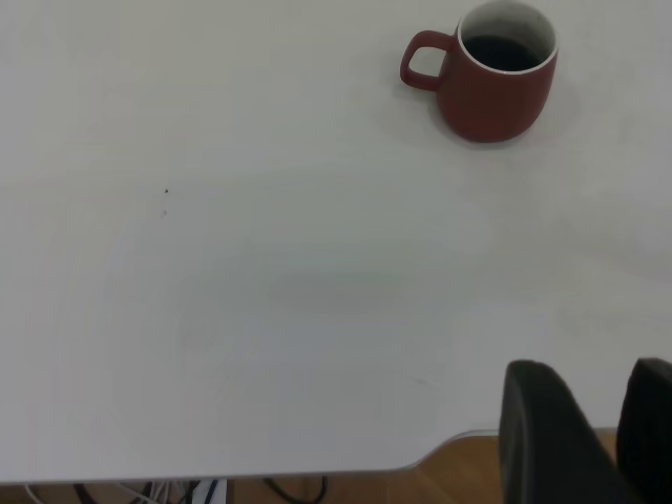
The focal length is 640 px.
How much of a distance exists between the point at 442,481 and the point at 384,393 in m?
0.857

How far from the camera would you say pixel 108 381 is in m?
0.481

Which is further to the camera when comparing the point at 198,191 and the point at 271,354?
the point at 198,191

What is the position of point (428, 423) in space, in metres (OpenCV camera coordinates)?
(0.062, 0.118, 0.464)

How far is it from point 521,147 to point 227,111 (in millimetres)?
265

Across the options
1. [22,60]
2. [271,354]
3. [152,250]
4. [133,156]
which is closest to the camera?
[271,354]

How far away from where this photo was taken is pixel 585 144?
566mm

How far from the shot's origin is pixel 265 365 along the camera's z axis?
48.4cm

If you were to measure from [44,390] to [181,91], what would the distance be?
287 mm

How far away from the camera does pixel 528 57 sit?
21.41 inches

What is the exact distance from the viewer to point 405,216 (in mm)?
538

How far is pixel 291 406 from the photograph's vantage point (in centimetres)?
47.1

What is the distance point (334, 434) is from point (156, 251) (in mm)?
207

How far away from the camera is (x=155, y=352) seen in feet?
1.607

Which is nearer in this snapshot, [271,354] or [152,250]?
[271,354]

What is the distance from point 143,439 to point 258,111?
29.9 cm

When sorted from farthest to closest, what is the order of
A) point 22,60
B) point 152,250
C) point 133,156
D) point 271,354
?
point 22,60
point 133,156
point 152,250
point 271,354

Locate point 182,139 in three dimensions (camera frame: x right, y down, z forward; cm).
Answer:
(-14.3, -10.8, 57.5)

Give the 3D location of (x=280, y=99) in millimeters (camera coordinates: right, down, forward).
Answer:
(-57, -148, 593)

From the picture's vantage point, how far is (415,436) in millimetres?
460

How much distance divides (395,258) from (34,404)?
0.292 meters

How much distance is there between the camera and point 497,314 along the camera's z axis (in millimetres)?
499
